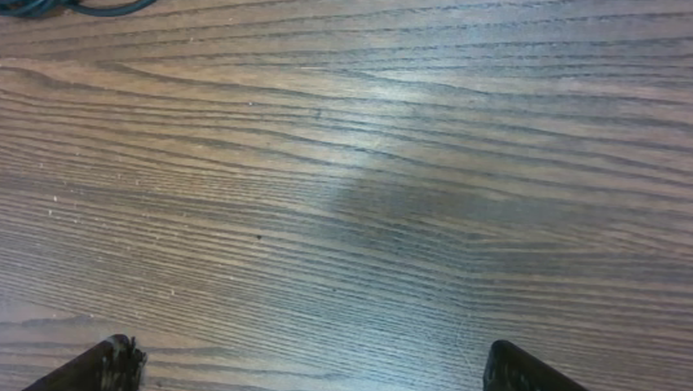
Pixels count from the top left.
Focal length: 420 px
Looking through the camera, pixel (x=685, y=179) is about 7 in away.
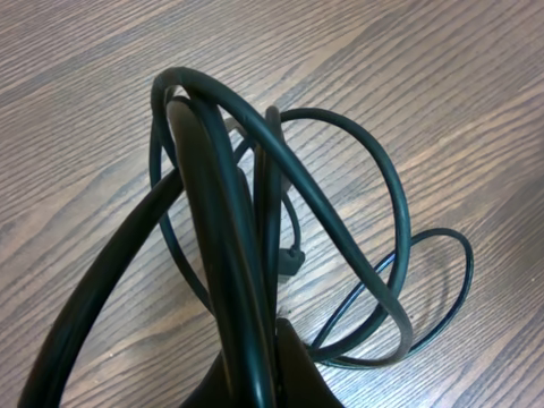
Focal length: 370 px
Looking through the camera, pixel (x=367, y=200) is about 12 in away.
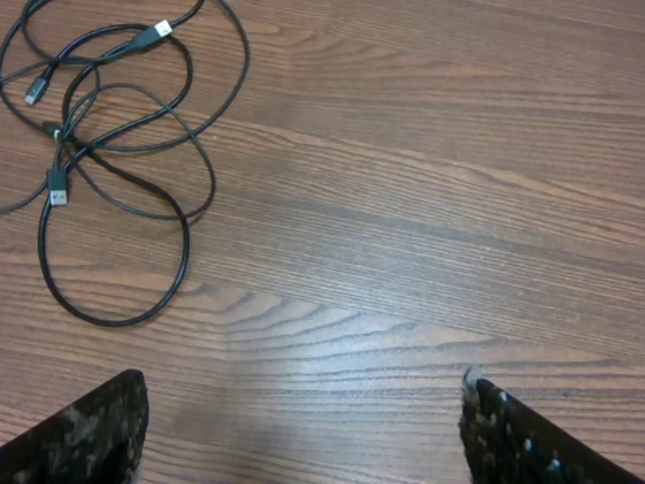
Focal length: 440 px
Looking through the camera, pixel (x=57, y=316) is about 14 in away.
